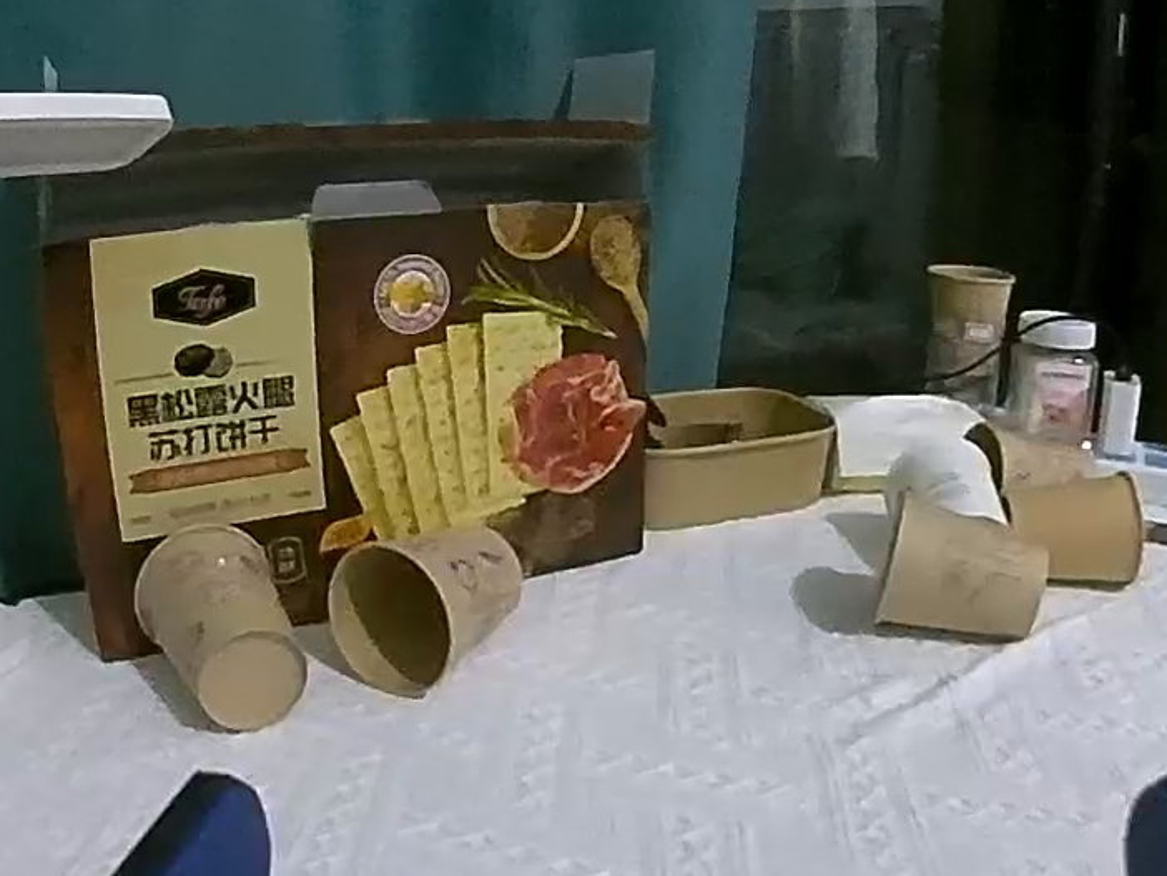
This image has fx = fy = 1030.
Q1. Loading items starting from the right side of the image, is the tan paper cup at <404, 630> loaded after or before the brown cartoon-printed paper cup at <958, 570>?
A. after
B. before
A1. A. after

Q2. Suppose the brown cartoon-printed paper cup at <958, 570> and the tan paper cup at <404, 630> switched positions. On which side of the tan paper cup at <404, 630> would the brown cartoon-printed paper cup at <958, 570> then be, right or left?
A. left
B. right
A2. A. left

